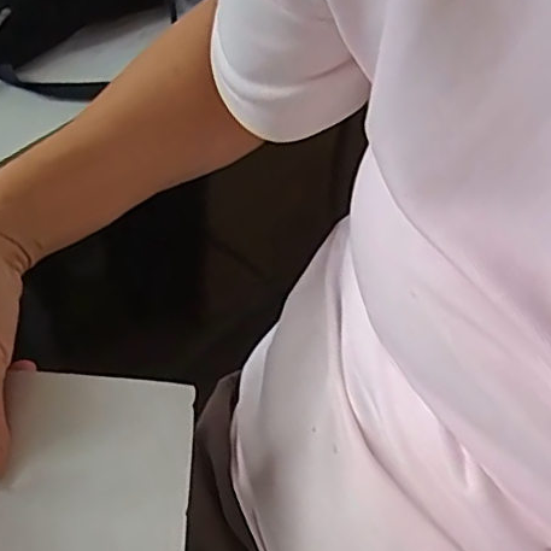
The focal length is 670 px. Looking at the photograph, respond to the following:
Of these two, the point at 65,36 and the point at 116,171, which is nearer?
the point at 116,171

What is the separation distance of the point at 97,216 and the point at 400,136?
0.18 meters

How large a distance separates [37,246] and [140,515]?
134 millimetres

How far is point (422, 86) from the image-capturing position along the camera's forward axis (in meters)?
0.19

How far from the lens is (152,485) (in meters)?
0.29

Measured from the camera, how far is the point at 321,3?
24.3cm

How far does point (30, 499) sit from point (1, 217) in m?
0.12

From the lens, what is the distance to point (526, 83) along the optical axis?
0.18m

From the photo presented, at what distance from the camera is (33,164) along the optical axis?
0.31m

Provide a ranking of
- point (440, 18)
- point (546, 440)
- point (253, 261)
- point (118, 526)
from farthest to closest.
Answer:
point (253, 261) → point (118, 526) → point (546, 440) → point (440, 18)

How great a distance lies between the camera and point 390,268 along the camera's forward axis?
0.806ft

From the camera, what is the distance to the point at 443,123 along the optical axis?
19.4 cm

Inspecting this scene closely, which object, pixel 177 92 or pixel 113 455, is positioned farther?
pixel 177 92

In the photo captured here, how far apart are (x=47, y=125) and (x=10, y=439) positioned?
0.988ft

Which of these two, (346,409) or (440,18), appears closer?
(440,18)

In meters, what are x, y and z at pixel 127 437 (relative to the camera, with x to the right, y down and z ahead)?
(-0.067, 0.073, 0.295)

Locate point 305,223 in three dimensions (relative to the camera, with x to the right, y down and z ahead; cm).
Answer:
(3.8, -7.3, 97.4)

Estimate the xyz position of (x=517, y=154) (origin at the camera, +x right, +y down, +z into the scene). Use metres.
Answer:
(0.062, -0.032, 0.189)

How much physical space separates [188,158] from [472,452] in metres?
0.20

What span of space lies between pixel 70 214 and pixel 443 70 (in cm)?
19.7

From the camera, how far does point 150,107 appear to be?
0.33m

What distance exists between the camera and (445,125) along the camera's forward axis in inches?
7.64

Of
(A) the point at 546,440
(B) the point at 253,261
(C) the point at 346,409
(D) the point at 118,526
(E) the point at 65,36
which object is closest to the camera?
(A) the point at 546,440
